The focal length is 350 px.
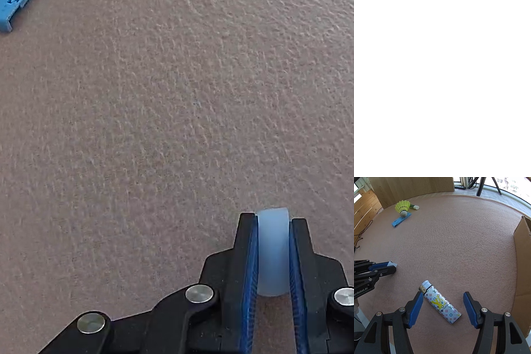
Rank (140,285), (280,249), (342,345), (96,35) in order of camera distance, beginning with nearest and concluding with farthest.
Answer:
(342,345)
(280,249)
(140,285)
(96,35)

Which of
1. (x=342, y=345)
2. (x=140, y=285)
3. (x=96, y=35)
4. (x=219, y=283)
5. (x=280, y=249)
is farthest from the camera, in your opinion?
(x=96, y=35)

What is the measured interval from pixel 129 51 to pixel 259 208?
0.099 meters

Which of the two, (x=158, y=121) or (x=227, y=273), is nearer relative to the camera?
(x=227, y=273)

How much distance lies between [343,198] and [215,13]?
0.115m

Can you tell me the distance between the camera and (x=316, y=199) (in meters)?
0.143

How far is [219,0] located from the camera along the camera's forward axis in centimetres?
17.5

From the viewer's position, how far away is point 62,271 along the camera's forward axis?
0.142 metres

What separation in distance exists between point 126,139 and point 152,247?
1.88 inches

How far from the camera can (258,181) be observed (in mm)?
147

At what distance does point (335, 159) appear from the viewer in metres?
0.147

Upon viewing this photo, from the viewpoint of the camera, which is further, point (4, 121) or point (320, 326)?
point (4, 121)

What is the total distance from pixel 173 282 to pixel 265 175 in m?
0.059

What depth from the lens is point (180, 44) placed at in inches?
6.63

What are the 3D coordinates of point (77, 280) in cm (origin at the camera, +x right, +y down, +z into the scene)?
(-4.4, 4.3, 14.1)

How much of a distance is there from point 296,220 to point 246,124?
0.058 m

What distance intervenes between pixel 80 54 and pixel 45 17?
40mm

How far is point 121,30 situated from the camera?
0.569 feet

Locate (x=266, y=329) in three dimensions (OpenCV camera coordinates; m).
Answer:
(0.032, 0.062, 0.130)

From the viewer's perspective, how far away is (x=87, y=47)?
17.2 centimetres

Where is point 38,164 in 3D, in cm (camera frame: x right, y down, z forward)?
(-6.5, -0.4, 15.6)

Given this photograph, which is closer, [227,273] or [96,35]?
[227,273]

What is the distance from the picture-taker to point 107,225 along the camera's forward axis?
5.76 inches
